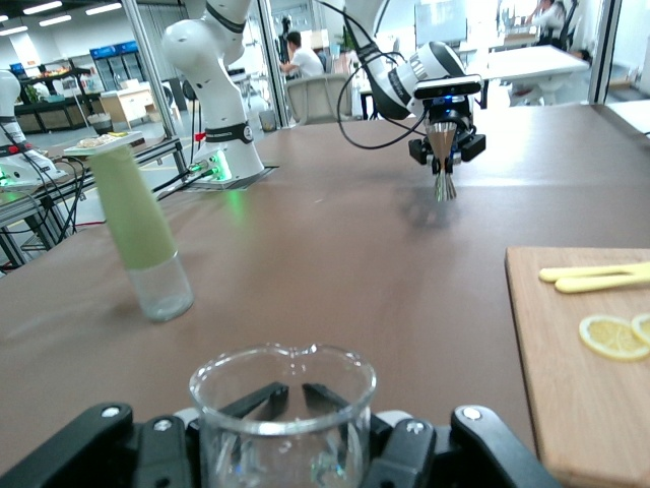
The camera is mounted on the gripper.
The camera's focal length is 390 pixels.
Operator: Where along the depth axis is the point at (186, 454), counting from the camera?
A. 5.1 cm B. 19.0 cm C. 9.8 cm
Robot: C
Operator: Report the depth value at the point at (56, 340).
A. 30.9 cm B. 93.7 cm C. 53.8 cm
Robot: C
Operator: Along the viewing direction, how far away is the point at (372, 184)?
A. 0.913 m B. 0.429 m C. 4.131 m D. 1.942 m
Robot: A
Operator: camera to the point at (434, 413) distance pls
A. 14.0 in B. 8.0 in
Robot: A
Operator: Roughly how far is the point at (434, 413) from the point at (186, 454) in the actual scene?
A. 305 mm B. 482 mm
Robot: A
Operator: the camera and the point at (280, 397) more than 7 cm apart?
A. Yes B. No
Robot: A
